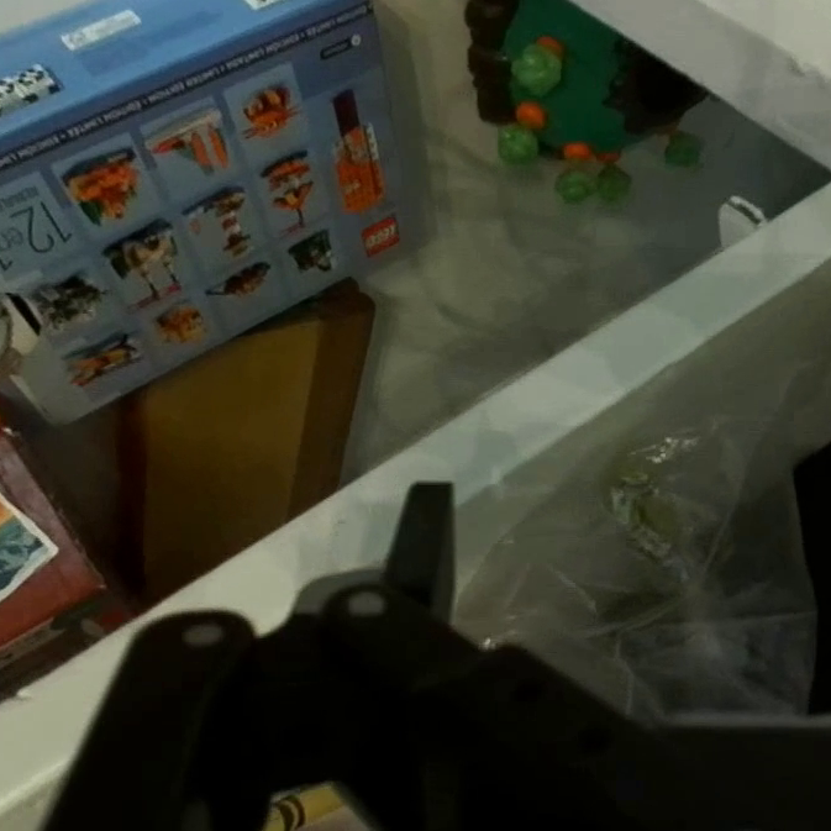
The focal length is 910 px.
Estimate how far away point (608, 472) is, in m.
0.235
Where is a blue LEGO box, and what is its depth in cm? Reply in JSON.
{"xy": [198, 206], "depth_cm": 36.9}
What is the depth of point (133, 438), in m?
0.481
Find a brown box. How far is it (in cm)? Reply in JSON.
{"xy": [246, 427], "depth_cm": 52.0}
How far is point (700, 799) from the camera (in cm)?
7.4
